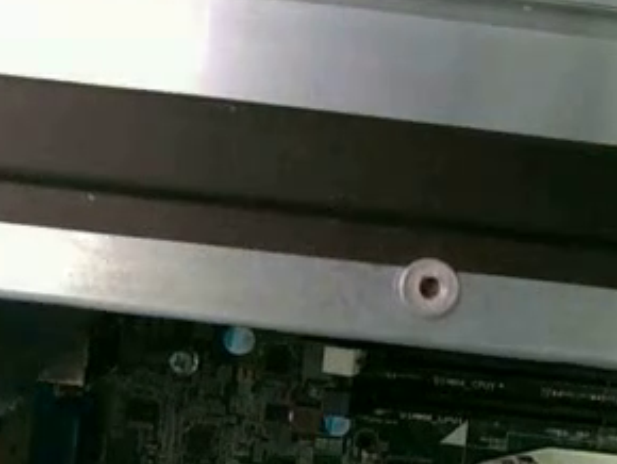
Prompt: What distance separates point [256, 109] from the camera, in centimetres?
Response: 7.0

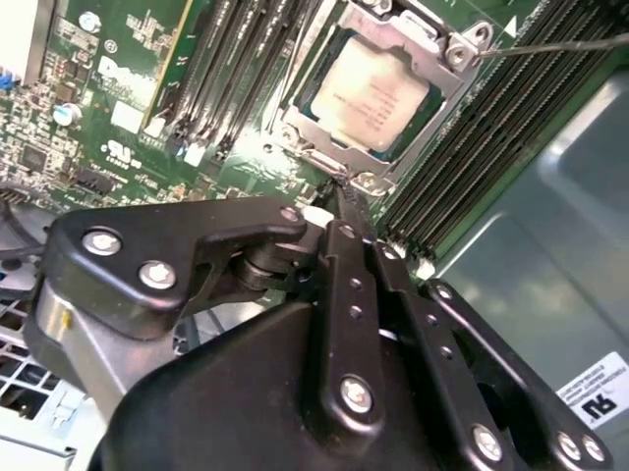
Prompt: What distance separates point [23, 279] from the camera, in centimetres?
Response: 24.6

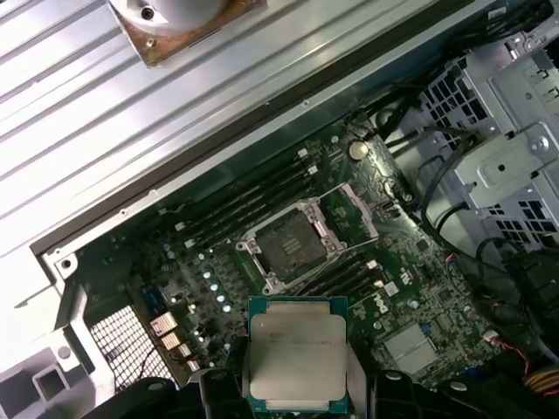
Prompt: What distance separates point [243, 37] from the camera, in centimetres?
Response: 39.6

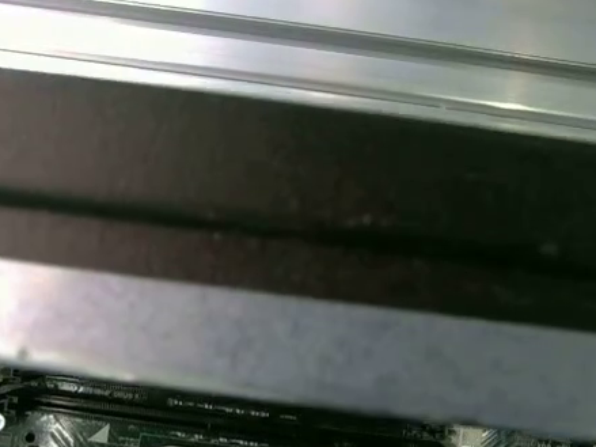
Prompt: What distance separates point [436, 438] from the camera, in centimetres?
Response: 16.9

